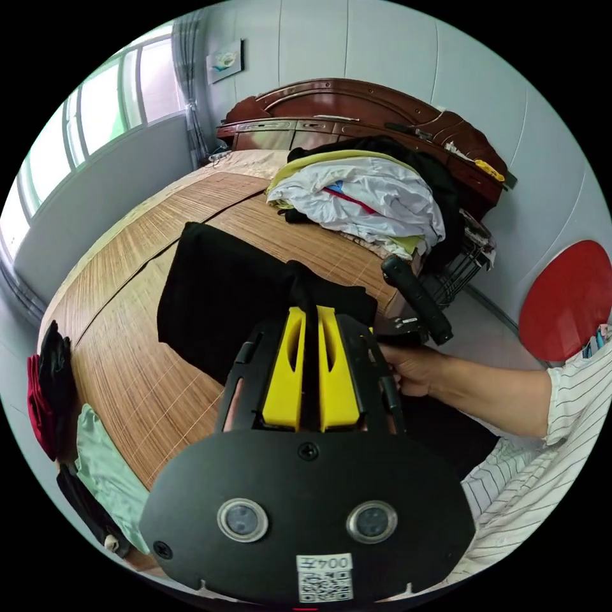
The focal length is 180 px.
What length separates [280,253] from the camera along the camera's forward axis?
0.582 meters

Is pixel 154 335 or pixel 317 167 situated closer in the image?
pixel 154 335

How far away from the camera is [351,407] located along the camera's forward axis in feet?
0.213

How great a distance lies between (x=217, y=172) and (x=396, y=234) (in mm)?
1509

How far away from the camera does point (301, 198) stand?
0.614 meters

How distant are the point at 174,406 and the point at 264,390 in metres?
0.443

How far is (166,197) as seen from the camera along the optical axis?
94.7cm

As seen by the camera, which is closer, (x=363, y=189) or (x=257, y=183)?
(x=363, y=189)

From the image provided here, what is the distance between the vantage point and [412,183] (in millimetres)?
495

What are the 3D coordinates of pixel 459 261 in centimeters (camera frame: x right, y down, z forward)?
(117.5, -39.4, 106.0)

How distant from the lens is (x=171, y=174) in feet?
4.853

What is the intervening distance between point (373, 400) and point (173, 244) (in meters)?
0.894

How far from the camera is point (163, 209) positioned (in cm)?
83.4

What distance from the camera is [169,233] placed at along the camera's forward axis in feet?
2.194

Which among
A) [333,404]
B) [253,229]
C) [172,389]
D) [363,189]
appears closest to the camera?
[333,404]

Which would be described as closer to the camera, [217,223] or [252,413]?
[252,413]

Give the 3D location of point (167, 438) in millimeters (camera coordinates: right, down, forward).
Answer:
(-335, 302, 283)

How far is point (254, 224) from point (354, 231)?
40.5cm

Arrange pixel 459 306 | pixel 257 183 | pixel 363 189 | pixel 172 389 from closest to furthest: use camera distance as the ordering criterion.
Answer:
pixel 172 389
pixel 363 189
pixel 257 183
pixel 459 306

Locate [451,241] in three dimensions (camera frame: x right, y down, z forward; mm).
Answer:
(631, -307, 603)

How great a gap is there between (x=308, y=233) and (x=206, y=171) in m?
1.429

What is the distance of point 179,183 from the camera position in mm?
1069

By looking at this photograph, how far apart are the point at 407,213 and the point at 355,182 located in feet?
0.708
